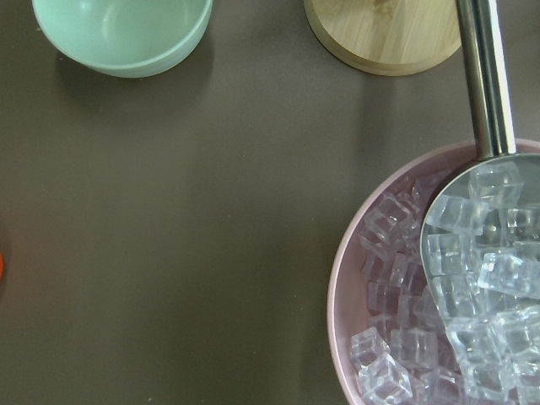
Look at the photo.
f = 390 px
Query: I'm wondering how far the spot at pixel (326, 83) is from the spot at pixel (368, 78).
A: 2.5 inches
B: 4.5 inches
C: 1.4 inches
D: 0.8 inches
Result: C: 1.4 inches
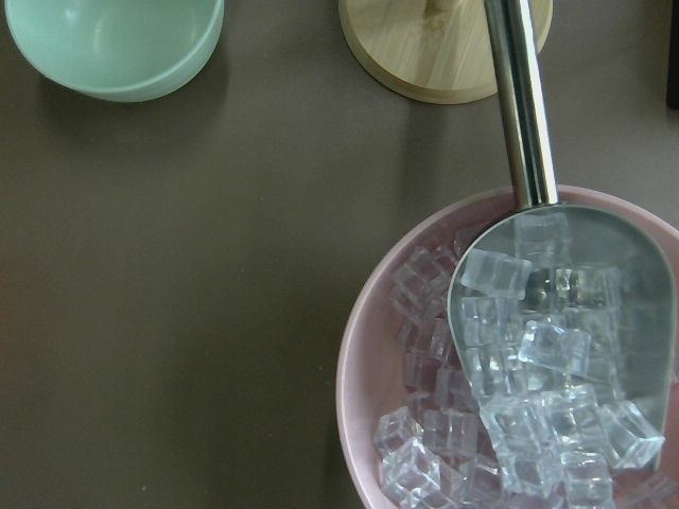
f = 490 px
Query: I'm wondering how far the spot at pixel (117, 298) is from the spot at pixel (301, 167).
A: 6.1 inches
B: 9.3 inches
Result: A: 6.1 inches
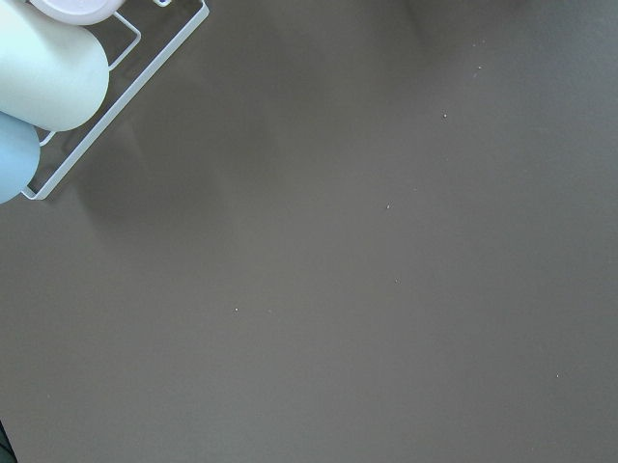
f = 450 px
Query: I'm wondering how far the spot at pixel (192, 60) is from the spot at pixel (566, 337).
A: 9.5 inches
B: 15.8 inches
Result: B: 15.8 inches
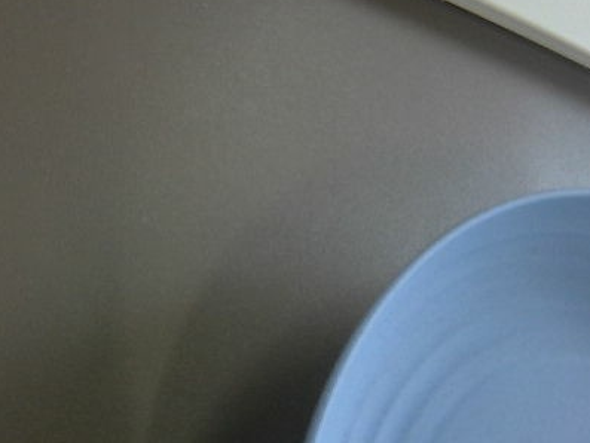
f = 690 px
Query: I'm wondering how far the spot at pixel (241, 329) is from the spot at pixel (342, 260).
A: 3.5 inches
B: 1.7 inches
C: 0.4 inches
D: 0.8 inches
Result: B: 1.7 inches
